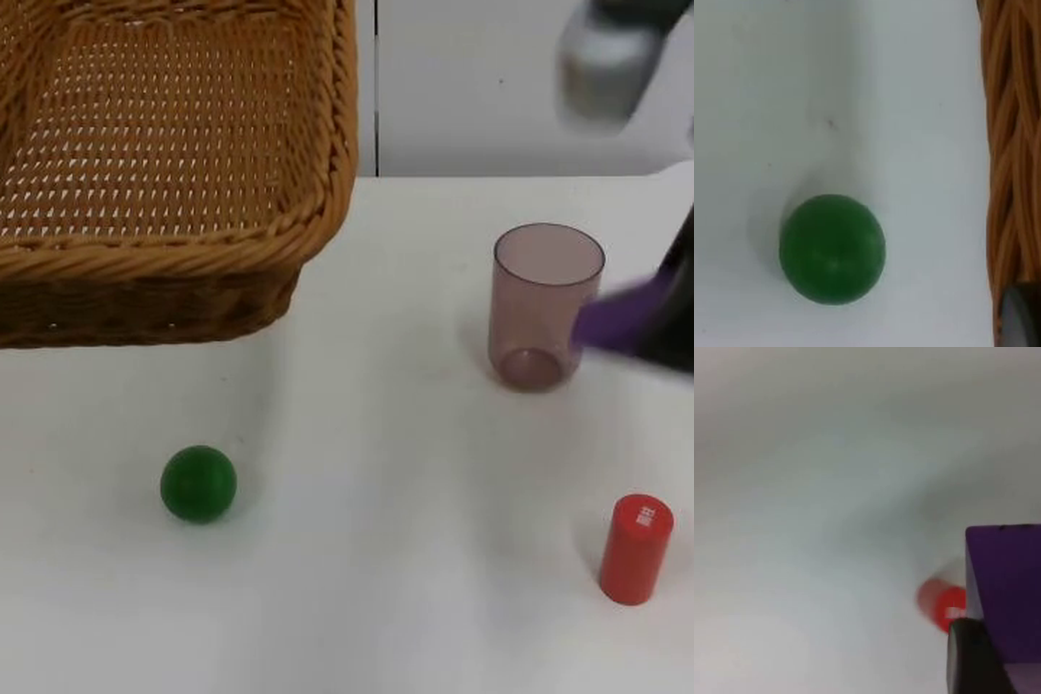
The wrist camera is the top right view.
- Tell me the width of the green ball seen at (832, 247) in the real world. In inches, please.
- Approximately 1.7 inches.
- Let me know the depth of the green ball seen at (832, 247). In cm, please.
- 32.2 centimetres.
